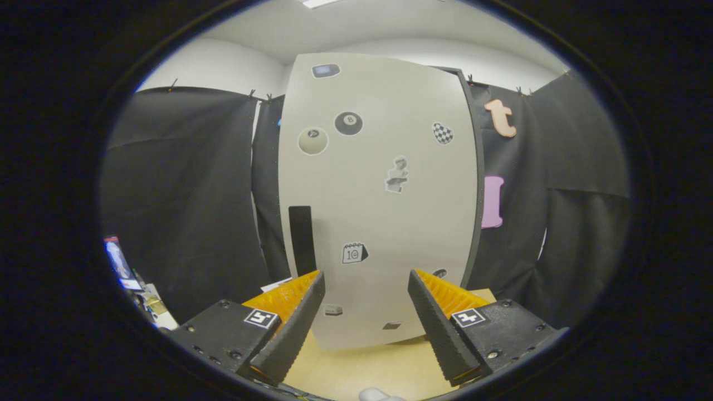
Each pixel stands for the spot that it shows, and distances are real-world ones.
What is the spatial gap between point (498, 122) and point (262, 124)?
4.767 ft

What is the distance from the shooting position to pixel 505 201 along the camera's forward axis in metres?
0.76

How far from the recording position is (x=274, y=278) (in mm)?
973

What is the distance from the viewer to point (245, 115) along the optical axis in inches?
32.10

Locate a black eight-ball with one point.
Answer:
(348, 123)

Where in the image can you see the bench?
[356, 370]

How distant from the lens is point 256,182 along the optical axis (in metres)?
0.94

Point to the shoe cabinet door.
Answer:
(379, 195)

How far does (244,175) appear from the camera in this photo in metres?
0.87

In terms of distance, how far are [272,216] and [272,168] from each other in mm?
315

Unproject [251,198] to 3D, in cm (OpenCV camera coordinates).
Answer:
(-67.7, -3.0, 95.4)

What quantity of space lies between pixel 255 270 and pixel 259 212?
0.42 metres

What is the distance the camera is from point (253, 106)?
0.85 m

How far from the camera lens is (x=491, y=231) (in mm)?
808

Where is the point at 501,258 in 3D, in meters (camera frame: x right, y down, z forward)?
(0.854, 0.392, 0.787)

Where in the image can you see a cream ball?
[313,141]

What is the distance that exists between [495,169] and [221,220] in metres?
1.52

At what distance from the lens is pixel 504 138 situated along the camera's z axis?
2.336ft
